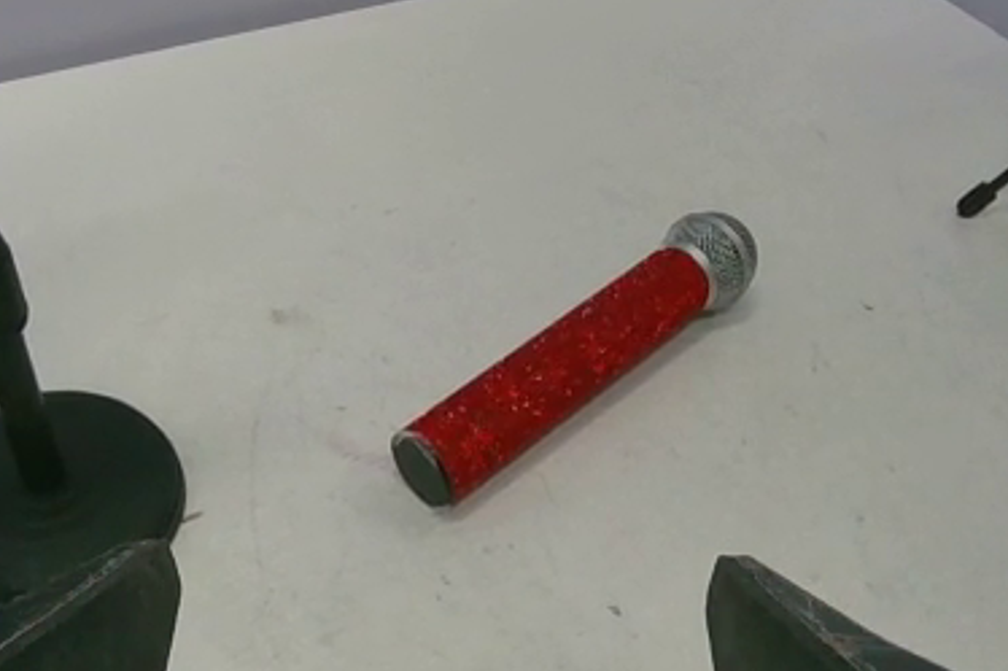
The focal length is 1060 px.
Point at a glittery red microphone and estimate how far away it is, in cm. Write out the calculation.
Position in the image: (497, 413)
Edges: (553, 326), (602, 390)
Size in the image = sqrt((602 - 553)^2 + (390 - 326)^2) = 81 px
True size ≈ 3.8 cm
Distance from the camera = focal length * true size / size in the image = 1060 * 3.8 / 81 = 49.7 cm
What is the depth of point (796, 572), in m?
0.47
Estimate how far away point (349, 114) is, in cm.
65.1
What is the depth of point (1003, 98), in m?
0.74
